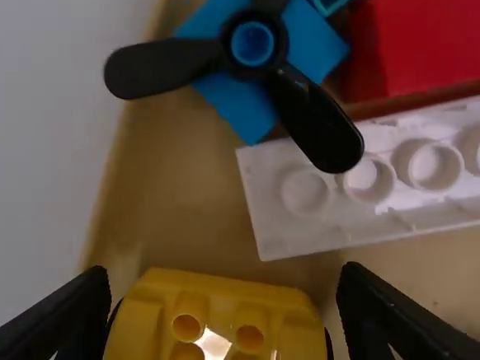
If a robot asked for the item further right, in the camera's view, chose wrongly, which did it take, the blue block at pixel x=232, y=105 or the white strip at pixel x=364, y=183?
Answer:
the blue block
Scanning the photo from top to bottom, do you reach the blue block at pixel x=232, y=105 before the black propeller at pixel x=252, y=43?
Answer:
no
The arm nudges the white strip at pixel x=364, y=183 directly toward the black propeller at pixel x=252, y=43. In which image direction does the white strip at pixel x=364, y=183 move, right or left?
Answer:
left
